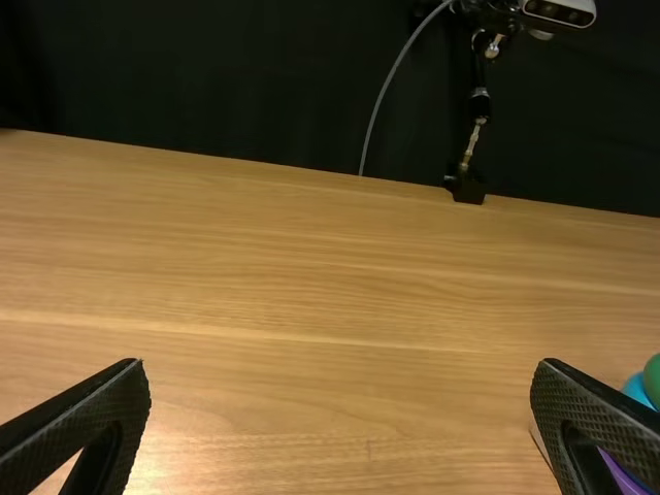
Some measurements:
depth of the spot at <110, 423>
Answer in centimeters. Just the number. 6.7
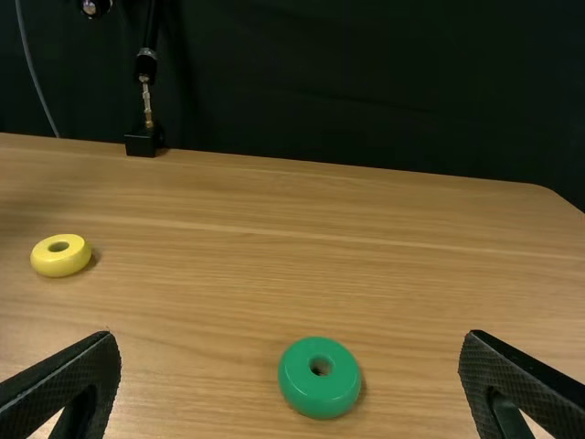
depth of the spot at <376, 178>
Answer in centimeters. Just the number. 57.9
